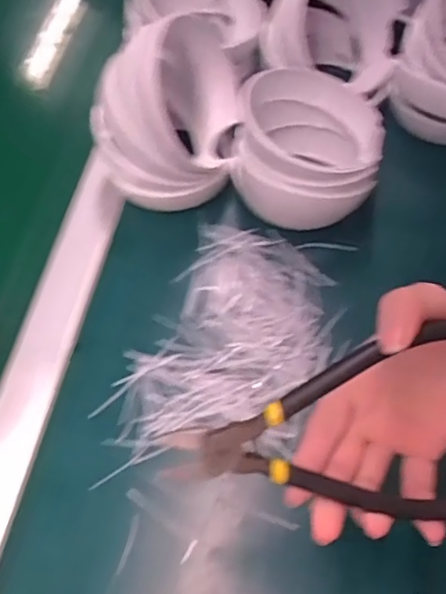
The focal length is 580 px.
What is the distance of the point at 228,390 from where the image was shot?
418 millimetres

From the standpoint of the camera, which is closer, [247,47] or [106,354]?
[106,354]

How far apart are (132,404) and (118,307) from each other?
86 mm

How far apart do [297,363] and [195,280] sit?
0.110m

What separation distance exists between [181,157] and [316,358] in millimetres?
188

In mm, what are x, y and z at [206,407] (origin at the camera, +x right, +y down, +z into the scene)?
(-12, 79, 411)

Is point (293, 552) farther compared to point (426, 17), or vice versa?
point (426, 17)

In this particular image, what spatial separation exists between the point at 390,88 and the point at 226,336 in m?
0.296

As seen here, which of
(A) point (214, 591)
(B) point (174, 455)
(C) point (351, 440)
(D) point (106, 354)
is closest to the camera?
(C) point (351, 440)

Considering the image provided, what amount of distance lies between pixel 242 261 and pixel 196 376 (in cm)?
11.0

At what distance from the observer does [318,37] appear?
0.600 meters

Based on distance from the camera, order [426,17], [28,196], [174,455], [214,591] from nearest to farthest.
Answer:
[214,591] < [174,455] < [426,17] < [28,196]

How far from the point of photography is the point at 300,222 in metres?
0.489

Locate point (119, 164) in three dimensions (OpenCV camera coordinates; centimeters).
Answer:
(-8.4, -10.6, 48.3)

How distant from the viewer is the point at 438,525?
10.32 inches

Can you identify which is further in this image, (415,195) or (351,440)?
(415,195)

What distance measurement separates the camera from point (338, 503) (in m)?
0.258

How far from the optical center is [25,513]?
398 millimetres

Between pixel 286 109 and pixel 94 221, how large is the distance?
200mm

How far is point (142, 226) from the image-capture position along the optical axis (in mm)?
516

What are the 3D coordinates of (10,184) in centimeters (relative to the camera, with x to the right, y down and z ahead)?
(-28.6, -15.1, 81.0)

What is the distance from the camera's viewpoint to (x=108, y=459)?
15.84 inches

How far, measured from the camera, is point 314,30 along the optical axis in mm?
596
